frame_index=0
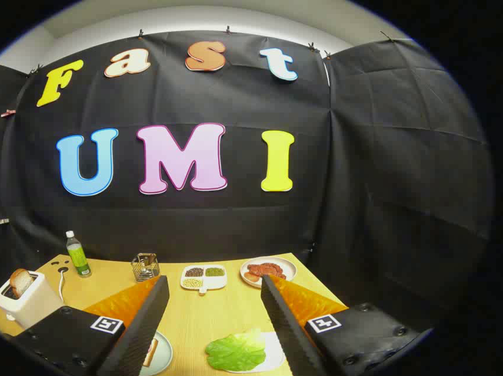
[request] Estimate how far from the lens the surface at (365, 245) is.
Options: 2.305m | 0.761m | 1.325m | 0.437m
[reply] 0.761m
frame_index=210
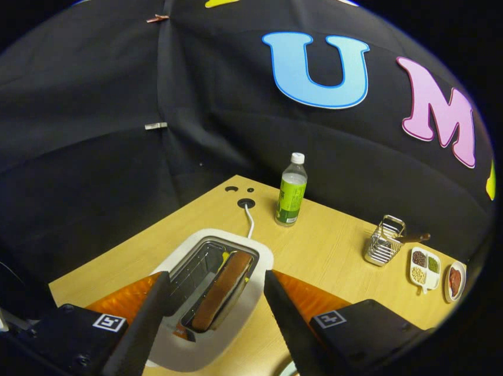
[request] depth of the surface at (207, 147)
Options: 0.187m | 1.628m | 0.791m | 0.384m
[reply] 0.791m
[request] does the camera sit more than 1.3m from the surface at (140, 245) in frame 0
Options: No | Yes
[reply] No
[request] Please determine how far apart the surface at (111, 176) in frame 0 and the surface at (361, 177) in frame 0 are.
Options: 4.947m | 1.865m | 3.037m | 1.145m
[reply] 1.145m
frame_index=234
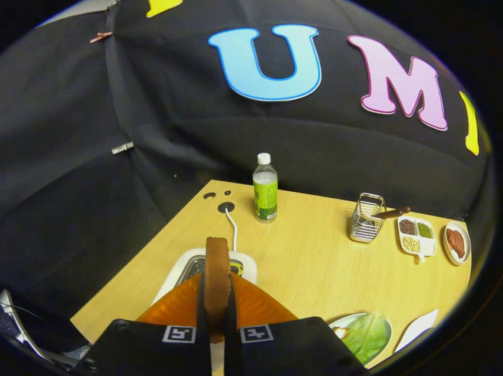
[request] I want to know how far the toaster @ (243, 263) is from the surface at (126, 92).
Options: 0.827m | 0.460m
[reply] 0.827m
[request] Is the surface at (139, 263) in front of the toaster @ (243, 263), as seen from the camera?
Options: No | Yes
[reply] No
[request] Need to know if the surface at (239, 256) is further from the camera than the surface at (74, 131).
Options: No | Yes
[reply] No
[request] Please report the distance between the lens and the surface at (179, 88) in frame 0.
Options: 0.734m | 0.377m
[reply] 0.734m
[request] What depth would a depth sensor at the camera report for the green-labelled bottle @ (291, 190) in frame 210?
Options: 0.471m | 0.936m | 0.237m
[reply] 0.471m
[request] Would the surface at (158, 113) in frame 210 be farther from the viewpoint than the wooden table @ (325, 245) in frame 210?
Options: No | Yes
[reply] Yes
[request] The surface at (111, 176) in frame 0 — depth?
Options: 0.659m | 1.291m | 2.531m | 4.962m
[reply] 0.659m
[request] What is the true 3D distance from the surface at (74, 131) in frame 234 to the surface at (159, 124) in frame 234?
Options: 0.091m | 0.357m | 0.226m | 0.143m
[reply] 0.357m
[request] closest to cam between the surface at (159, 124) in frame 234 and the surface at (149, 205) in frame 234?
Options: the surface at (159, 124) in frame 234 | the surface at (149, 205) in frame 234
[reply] the surface at (159, 124) in frame 234
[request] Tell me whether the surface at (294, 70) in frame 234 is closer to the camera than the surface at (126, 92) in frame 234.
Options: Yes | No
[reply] Yes
